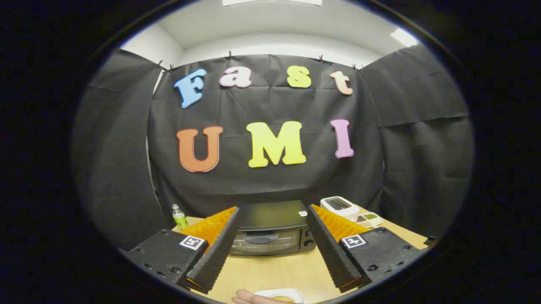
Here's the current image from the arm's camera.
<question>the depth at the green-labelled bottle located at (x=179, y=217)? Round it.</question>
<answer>45 cm.</answer>
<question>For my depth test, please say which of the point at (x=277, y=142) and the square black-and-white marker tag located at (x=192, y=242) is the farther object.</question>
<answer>The point at (x=277, y=142).</answer>
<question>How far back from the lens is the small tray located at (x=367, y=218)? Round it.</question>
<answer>53 cm.</answer>
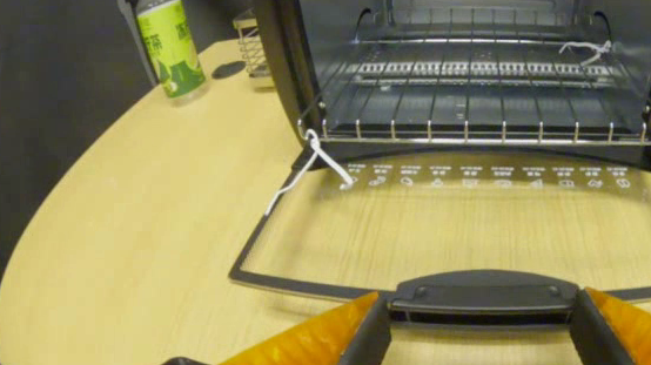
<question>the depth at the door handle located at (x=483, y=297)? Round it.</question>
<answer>14 cm.</answer>
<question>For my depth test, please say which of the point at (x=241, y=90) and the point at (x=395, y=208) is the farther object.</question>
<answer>The point at (x=241, y=90).</answer>
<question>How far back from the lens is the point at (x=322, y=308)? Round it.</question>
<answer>21 cm.</answer>
